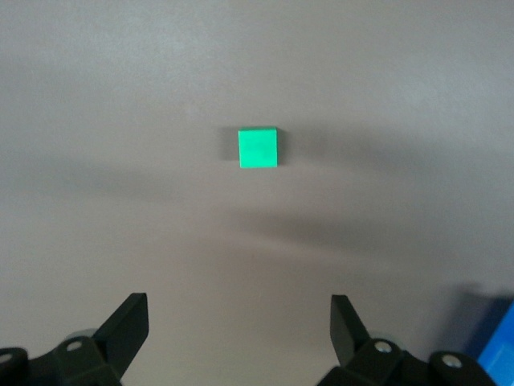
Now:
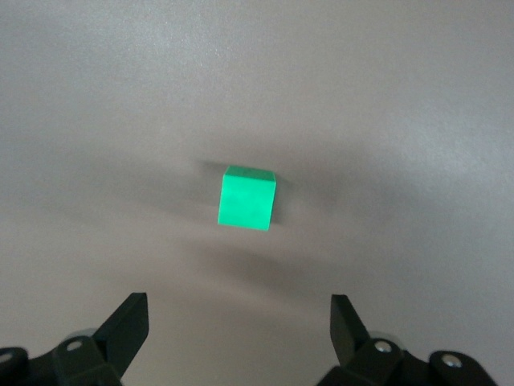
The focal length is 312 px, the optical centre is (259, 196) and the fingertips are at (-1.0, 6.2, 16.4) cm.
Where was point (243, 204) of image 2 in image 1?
[256, 149]
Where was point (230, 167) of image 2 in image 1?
[242, 127]
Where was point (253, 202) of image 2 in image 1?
[263, 146]
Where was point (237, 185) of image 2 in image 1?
[249, 137]
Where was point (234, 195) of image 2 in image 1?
[248, 143]
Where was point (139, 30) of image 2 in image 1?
[161, 40]
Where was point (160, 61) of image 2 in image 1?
[179, 60]
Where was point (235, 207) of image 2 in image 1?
[250, 153]
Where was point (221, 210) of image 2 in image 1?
[241, 157]
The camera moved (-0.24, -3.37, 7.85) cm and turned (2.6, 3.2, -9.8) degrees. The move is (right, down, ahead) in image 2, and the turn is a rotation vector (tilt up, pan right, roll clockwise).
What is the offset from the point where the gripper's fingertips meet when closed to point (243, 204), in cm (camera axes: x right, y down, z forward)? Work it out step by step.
Match in image 1: (256, 149)
Lens distortion: small
Without the rotation = (256, 149) rotated by (-2.6, -3.2, 9.8) degrees = (246, 162)
Parallax in y = 162 - 204 = -42 px
Pixels from centre = 162 - 196 = -34 px
Depth = (focal length * move down - pixels from centre * move ahead) / parallax = (312 * (-3.37) - (-34) * 7.85) / (-42) = (-1051.44 - (-266.9)) / (-42) = -784.54 / (-42) = 18.7 cm
Right of the camera = (x - centre x) * depth / focal length = (243 - 259) * 18.7 / 312 = -1.0 cm
Down from the camera = (y - centre y) * depth / focal length = (204 - 196) * 18.7 / 312 = 0.5 cm
Offset = (right, down, depth) - fingertips = (-1.0, 0.5, 18.7) - (-1.0, 6.2, 16.4) = (0.0, -5.7, 2.3) cm
Between the fingers? no
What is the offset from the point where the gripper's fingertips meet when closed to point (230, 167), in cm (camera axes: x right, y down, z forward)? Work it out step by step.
Match in image 1: (242, 127)
Lens distortion: small
Without the rotation = (242, 127) rotated by (-2.6, -3.2, 9.8) degrees = (236, 138)
Parallax in y = 138 - 167 = -29 px
Pixels from centre = 138 - 196 = -58 px
Depth = (focal length * move down - pixels from centre * move ahead) / parallax = (312 * (-3.37) - (-58) * 7.85) / (-29) = (-1051.44 - (-455.3)) / (-29) = -596.14 / (-29) = 20.6 cm
Right of the camera = (x - centre x) * depth / focal length = (230 - 259) * 20.6 / 312 = -1.9 cm
Down from the camera = (y - centre y) * depth / focal length = (167 - 196) * 20.6 / 312 = -1.9 cm
Offset = (right, down, depth) - fingertips = (-1.9, -1.9, 20.6) - (-1.0, 6.2, 16.4) = (-0.9, -8.1, 4.2) cm
Between the fingers? no
